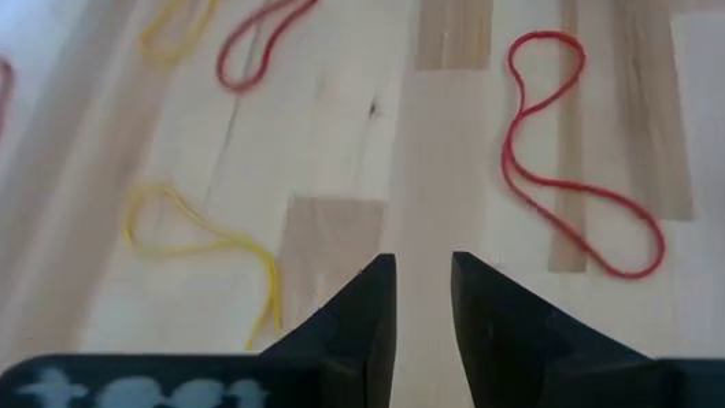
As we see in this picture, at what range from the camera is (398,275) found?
193 millimetres

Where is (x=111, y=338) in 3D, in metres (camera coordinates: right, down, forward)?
(-0.115, 0.062, 0.210)

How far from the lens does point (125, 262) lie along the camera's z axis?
0.22 m

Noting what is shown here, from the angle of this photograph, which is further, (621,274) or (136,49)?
(136,49)

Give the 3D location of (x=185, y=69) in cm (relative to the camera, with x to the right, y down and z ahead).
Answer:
(-10.2, -7.8, 26.0)

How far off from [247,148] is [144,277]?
0.08 m

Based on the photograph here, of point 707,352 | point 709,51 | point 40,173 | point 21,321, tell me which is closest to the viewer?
point 707,352

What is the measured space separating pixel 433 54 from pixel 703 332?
0.17m

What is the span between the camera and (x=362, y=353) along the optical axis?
0.200 ft

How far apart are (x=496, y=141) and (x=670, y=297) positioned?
3.77 inches

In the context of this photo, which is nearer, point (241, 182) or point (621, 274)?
point (621, 274)

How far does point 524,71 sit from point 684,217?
0.319 ft

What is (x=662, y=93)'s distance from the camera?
197 mm

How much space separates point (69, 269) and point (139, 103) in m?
0.10

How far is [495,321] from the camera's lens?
0.239 ft

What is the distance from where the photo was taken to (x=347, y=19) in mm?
249

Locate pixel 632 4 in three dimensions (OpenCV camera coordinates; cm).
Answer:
(13.8, -10.2, 21.6)

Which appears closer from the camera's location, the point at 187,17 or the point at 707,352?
the point at 707,352

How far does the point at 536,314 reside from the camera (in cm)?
7.1

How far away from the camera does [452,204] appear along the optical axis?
199 mm

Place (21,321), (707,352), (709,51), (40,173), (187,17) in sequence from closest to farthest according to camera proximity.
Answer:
(707,352)
(709,51)
(21,321)
(40,173)
(187,17)

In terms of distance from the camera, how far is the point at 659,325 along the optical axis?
165 millimetres
